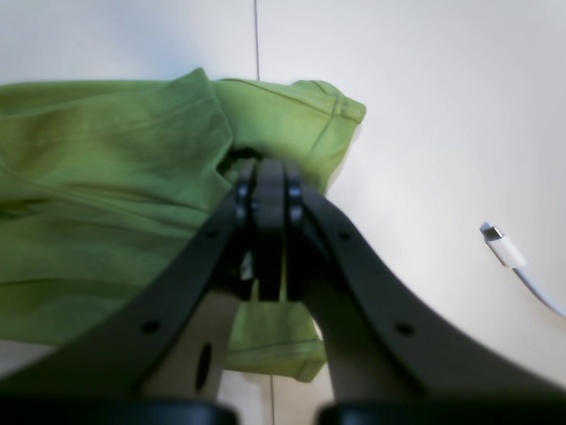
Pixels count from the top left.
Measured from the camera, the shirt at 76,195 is 6.4 inches away.
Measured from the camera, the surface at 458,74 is 7.1 inches away.
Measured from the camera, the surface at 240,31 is 7.3 inches away.
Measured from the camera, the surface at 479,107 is 7.1 inches away.
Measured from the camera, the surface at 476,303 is 7.4 inches away.
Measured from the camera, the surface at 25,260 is 6.6 inches away.
